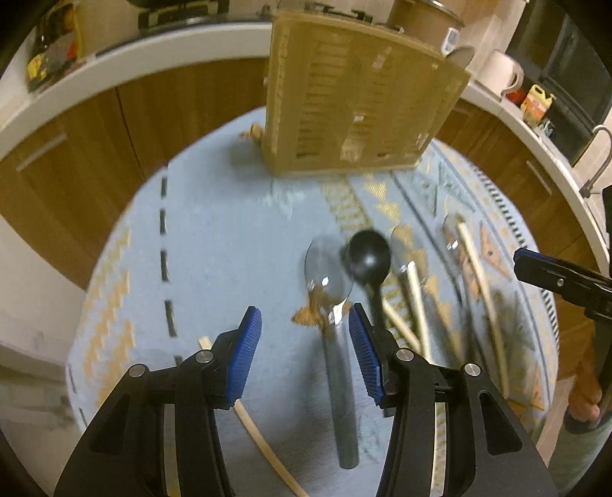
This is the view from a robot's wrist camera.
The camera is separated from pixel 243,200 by 19.1 centimeters.
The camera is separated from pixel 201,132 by 33.0 centimeters.
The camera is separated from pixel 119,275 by 14.1 centimeters.
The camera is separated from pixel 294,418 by 12.1 centimeters.
